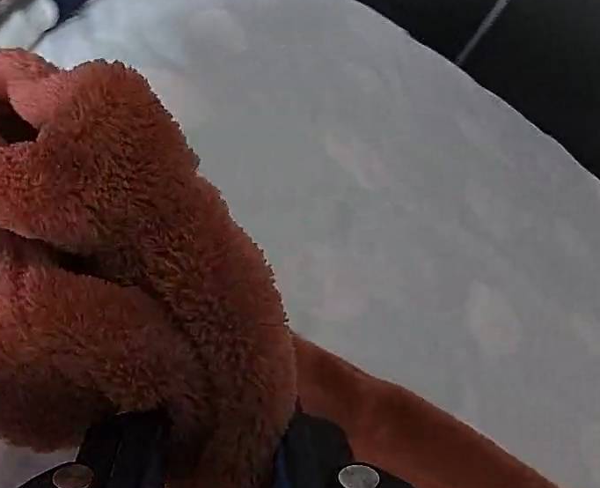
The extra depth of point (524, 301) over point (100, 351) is 39.0cm.
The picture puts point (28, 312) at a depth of 8.5cm.
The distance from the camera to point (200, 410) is 10.1cm.
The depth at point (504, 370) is 41.0cm.
